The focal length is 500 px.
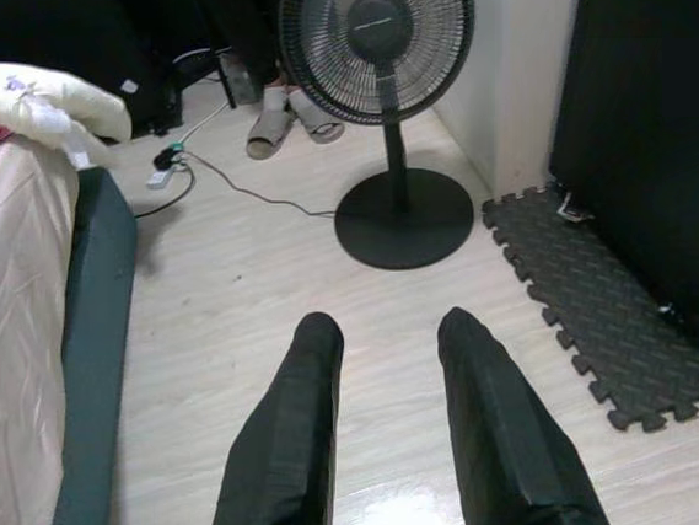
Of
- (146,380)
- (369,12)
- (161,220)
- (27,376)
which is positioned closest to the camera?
(27,376)

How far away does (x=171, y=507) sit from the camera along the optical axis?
2.777ft

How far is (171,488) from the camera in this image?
866 mm

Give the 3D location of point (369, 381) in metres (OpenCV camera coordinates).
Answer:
(0.036, 0.221, 0.936)

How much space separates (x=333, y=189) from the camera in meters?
1.312

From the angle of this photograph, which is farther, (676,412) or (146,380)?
(146,380)

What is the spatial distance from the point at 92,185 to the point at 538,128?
0.973 meters

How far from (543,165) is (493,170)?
112 millimetres

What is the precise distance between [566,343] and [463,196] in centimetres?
43.0

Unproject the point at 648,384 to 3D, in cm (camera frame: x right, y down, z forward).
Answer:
(49.9, 20.3, 83.3)

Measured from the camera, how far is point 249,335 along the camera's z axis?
1.051m

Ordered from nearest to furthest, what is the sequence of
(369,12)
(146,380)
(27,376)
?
(27,376) < (369,12) < (146,380)

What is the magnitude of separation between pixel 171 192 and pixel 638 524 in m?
1.291

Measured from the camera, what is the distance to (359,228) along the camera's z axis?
3.879 ft

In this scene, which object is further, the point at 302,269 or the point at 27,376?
the point at 302,269

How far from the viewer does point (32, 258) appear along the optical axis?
2.590 feet

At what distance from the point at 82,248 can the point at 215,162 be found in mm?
587

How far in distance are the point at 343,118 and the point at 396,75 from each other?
12.0 centimetres

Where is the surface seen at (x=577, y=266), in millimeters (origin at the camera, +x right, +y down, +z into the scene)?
(458, 7, 1000)

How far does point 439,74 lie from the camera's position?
0.871 m

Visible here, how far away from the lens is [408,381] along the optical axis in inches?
36.33

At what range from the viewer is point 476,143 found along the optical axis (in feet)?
3.894

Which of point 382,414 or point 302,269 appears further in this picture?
point 302,269
